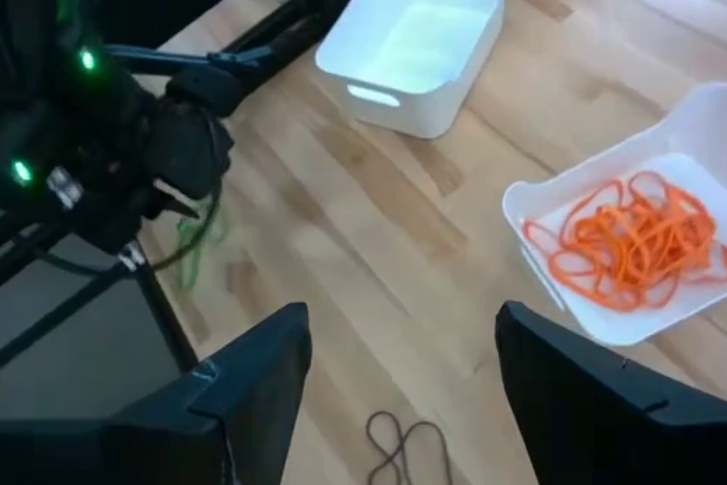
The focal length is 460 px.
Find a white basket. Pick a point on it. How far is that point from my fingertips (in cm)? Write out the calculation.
Where the fingertips would meet: pixel (412, 327), depth: about 10.9 cm
White basket: pixel (723, 147), depth: about 36.3 cm
Forward = object depth - fingertip depth = 36.3 - 10.9 = 25.4 cm
Right of the fingertips: about 27.6 cm
Down from the fingertips: about -10.0 cm
Total distance = sqrt(forward^2 + right^2 + down^2) = sqrt(25.4^2 + 27.6^2 + (-10.0)^2) = 38.8 cm
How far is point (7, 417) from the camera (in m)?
1.448
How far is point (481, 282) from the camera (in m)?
0.404
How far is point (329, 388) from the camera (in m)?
0.400
